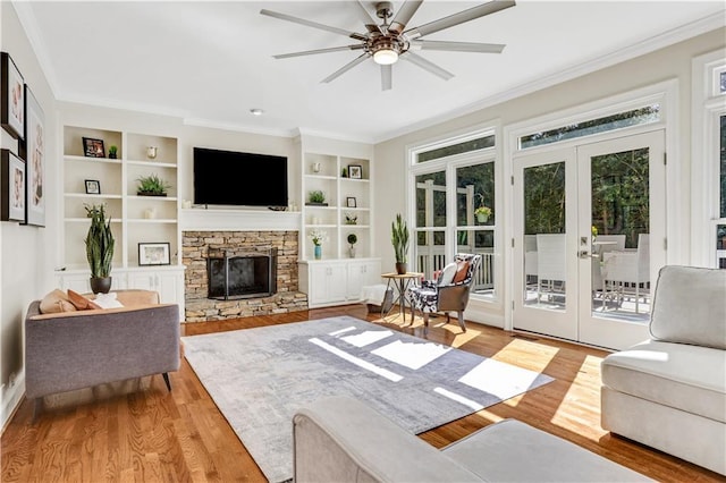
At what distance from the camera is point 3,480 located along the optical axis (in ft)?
6.23

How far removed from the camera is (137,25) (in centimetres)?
317

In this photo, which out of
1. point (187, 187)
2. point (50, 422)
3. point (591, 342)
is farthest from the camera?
point (187, 187)

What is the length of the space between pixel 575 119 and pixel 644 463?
3.24 m

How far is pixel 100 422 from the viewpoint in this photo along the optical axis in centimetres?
250

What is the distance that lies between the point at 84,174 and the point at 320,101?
3.18m

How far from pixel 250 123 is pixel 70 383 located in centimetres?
438

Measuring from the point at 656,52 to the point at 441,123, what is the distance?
2.63m

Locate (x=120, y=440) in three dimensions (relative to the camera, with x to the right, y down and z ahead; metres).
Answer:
(-1.35, 1.11, 2.27)

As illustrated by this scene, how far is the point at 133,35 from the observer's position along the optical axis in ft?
10.9

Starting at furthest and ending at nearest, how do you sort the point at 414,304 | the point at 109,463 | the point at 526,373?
the point at 414,304, the point at 526,373, the point at 109,463

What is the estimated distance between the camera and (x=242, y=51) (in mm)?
3619

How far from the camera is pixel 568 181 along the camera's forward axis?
421cm

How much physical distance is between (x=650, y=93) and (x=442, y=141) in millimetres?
2597

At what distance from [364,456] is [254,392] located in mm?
2367

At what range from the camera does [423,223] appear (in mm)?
6227

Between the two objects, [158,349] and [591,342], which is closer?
[158,349]

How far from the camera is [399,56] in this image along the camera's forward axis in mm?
3324

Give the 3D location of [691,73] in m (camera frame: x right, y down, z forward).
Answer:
(2.64, -1.36, 3.28)

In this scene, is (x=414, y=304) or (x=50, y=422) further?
(x=414, y=304)

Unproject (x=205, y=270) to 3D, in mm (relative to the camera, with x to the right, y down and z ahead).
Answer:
(-2295, 423, 5953)

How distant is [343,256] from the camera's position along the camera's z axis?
278 inches

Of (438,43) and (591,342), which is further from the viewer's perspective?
(591,342)
